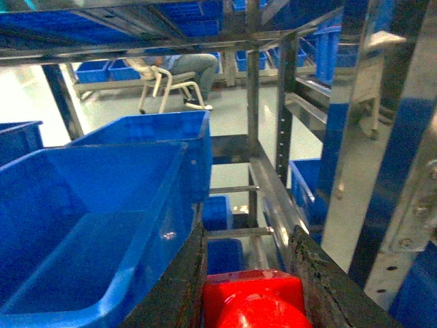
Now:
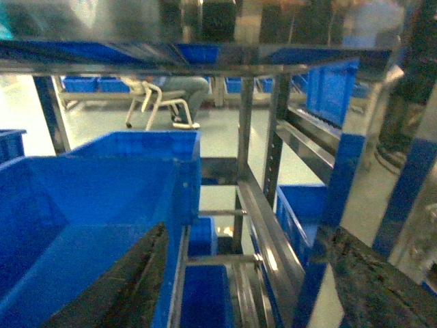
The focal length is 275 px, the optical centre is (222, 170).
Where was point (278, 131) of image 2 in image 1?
[288, 104]
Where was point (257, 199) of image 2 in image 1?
[268, 174]
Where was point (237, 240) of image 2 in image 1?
[253, 216]
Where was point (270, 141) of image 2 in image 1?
[279, 115]
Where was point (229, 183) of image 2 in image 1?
[241, 161]
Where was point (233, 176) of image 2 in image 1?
[244, 153]
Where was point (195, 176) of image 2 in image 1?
[204, 154]
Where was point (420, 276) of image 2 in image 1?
[427, 235]
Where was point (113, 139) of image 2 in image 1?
[124, 124]
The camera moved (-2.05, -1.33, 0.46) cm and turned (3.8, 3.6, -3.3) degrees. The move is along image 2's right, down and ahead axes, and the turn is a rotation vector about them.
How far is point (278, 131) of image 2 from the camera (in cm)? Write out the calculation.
In image 1: (288, 104)
Lens distortion: small
Corrected for the turn = (288, 104) rotated by (-3.8, -3.6, 3.3) degrees = (272, 127)
Shift in x = 272 − 278 = -6 px, too small to triangulate
Depth ≈ 85.6 cm
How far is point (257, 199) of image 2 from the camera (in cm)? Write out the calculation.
In image 1: (268, 174)
Lens distortion: small
Corrected for the turn = (268, 174) rotated by (-3.8, -3.6, 3.3) degrees = (250, 194)
Shift in x = 250 − 257 = -7 px, too small to triangulate
Depth ≈ 77.3 cm
